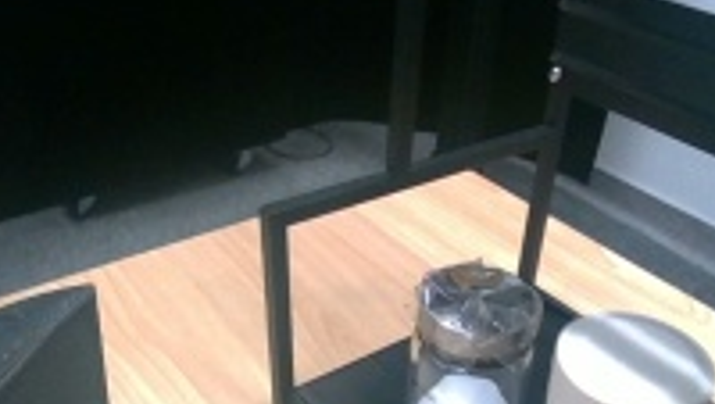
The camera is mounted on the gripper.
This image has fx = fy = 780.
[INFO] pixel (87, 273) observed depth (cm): 57
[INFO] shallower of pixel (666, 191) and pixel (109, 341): pixel (109, 341)
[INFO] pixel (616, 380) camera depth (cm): 26
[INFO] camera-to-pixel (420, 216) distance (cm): 67
